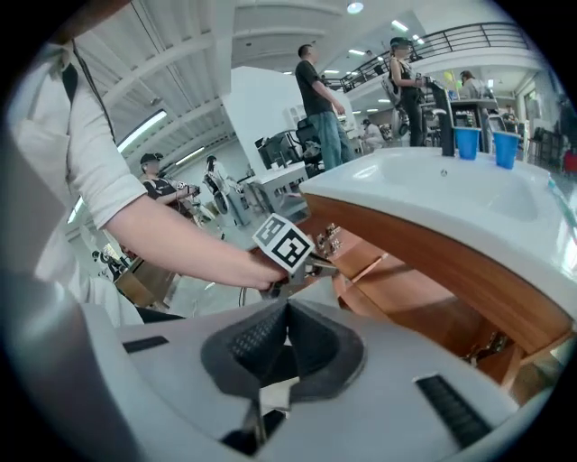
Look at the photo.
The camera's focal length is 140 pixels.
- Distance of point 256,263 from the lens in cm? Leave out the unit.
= 23.2
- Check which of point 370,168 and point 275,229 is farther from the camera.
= point 370,168
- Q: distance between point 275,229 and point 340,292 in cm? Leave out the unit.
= 65.7
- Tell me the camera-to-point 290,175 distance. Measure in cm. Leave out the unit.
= 107.4
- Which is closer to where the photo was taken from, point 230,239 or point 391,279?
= point 391,279
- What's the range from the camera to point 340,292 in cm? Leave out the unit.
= 69.8
